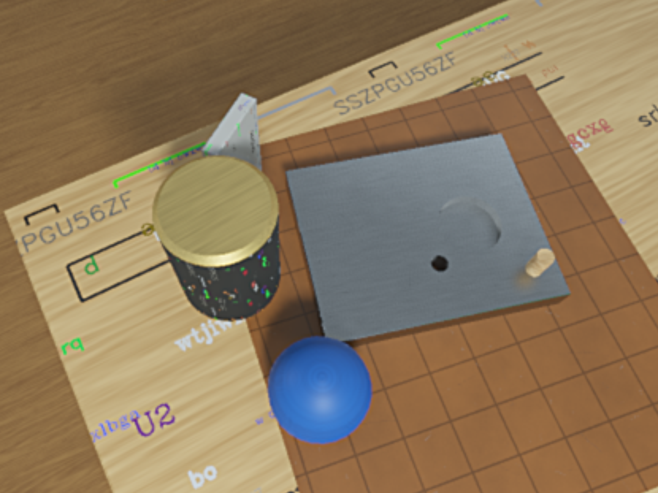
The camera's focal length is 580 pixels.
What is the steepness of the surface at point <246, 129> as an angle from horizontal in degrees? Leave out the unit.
89
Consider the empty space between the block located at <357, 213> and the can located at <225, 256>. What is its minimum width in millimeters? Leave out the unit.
19
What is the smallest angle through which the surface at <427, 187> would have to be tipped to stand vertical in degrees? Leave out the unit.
90
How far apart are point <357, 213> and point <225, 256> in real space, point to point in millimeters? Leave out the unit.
146
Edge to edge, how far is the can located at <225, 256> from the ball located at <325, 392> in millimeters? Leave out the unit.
41
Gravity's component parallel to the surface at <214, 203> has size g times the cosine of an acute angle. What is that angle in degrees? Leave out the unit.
90
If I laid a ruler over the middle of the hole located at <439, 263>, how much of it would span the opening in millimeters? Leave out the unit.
13
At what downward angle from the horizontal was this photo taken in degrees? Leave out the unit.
64
